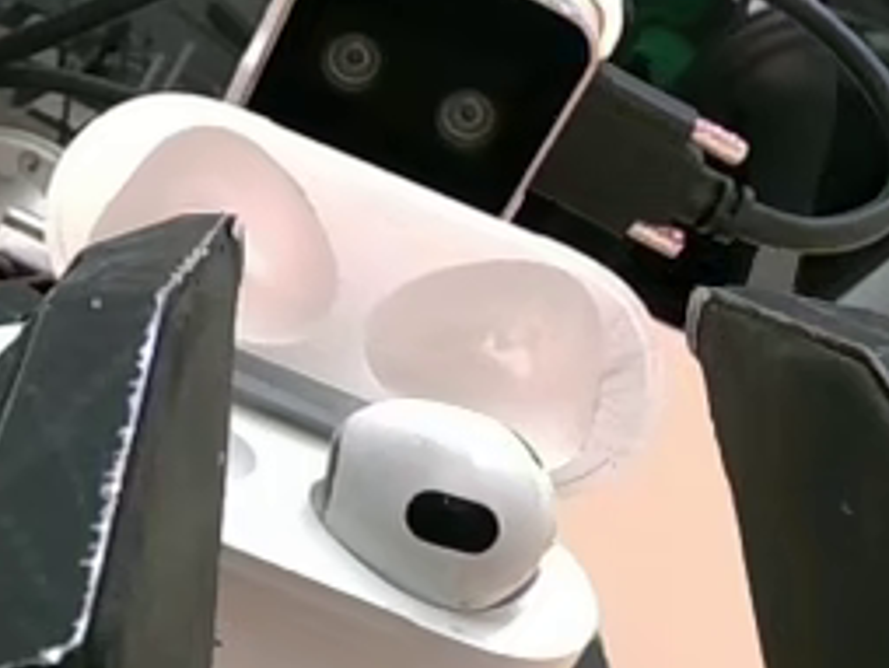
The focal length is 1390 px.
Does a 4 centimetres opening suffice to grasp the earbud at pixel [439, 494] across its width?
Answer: Yes.
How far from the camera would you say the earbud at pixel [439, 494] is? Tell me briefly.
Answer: Somewhere near 11.2 centimetres.
